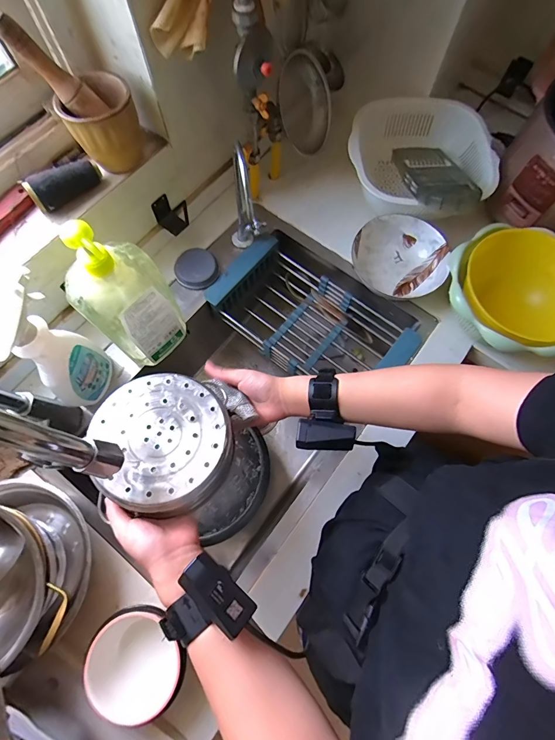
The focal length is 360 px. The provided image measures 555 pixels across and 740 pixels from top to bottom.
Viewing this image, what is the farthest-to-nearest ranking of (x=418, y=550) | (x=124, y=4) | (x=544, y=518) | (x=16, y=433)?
1. (x=124, y=4)
2. (x=418, y=550)
3. (x=16, y=433)
4. (x=544, y=518)

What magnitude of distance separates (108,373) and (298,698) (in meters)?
0.52

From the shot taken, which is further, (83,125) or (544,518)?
(83,125)

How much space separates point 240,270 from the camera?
2.351 feet

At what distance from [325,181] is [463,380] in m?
0.56

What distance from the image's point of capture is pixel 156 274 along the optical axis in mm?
501

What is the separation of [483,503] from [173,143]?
65.9 centimetres

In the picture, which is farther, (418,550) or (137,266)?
(137,266)

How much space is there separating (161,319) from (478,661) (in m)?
0.52

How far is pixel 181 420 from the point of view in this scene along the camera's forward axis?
1.387 ft

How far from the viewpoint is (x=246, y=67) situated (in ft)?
1.62

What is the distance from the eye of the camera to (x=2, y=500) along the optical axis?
1.650ft

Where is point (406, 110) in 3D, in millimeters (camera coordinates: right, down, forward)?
(258, -519, 724)

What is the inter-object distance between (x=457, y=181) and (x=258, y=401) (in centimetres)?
54.2

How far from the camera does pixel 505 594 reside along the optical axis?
21.4cm

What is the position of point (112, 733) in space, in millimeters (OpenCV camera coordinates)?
(-209, 461, 459)

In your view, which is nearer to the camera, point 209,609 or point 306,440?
point 209,609

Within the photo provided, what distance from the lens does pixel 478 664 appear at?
0.680 ft

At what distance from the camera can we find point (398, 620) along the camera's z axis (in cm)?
28.6

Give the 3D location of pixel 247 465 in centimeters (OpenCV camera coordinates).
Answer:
(-5.5, 17.5, 66.4)

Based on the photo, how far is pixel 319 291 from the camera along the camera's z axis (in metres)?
0.77

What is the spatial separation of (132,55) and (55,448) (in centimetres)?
51.3

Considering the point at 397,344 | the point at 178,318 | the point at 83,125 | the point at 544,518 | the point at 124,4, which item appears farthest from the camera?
the point at 397,344
